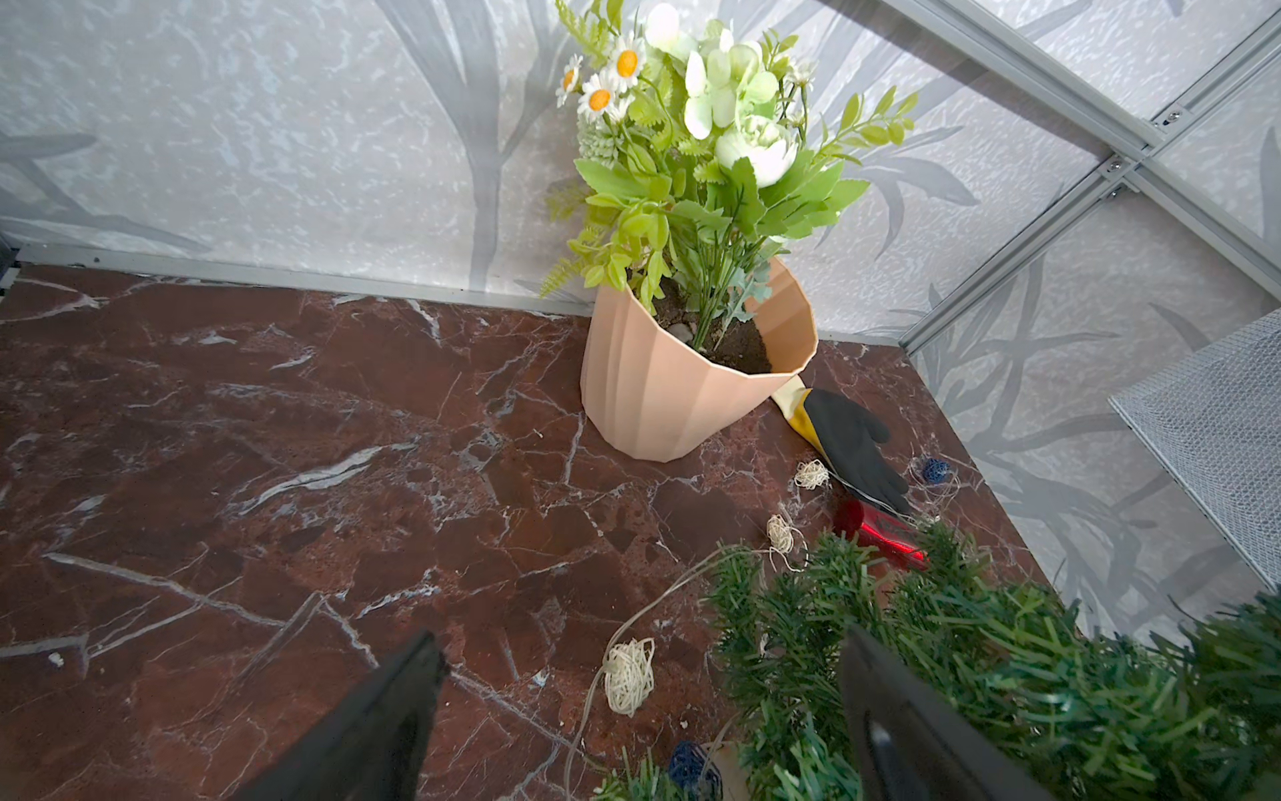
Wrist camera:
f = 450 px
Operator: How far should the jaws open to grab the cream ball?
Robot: My estimate is 0.041 m.
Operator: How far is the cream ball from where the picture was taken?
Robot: Maybe 0.350 m.
